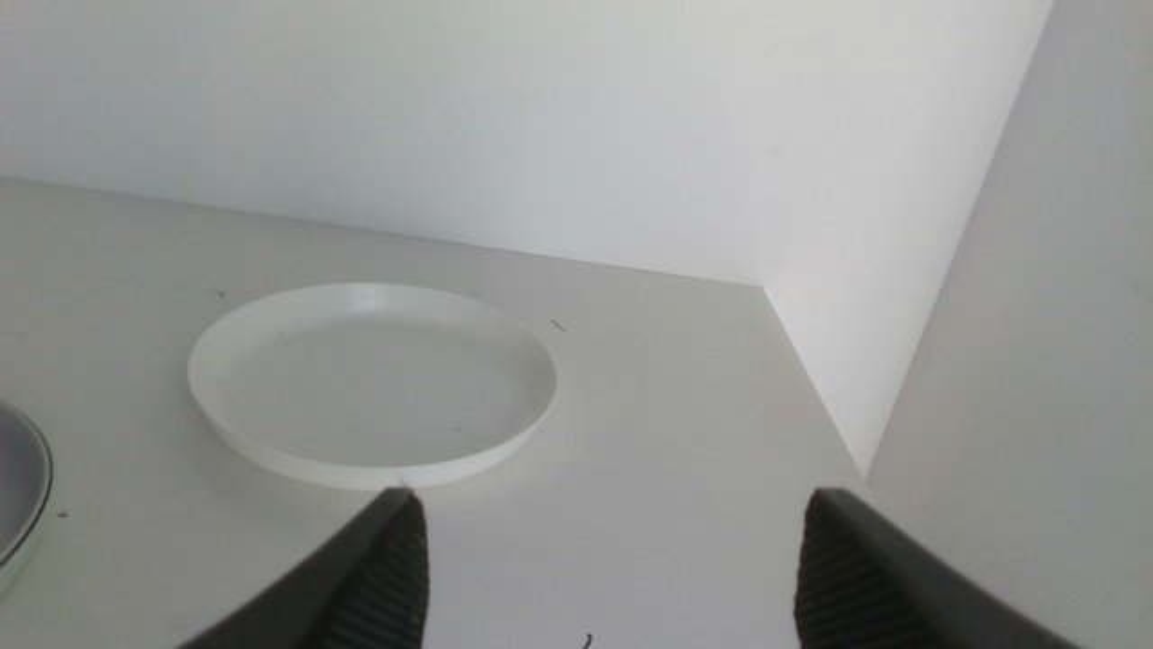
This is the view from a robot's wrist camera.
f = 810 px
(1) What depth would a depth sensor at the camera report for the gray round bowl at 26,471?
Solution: That's 329 mm.
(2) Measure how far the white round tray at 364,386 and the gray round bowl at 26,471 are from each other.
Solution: Looks like 158 mm.
